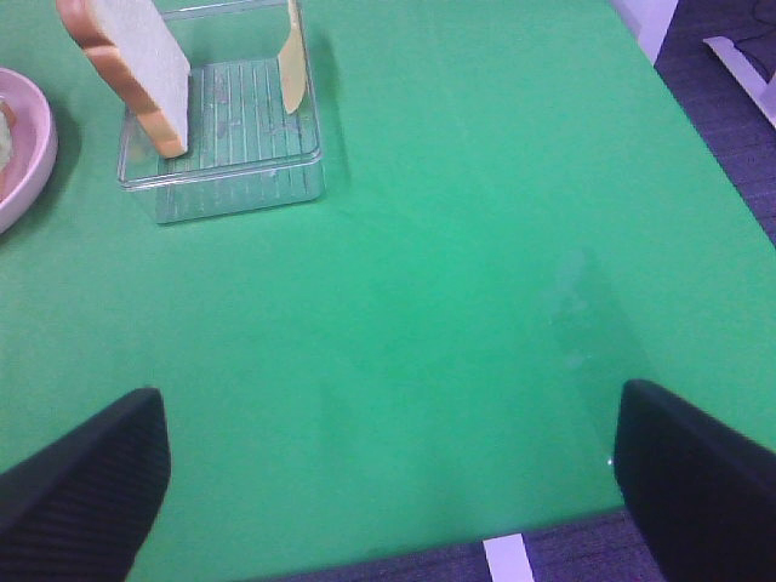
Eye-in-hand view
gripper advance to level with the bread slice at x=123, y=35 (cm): 32
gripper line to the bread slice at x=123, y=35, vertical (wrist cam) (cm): up by 7
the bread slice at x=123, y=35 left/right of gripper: left
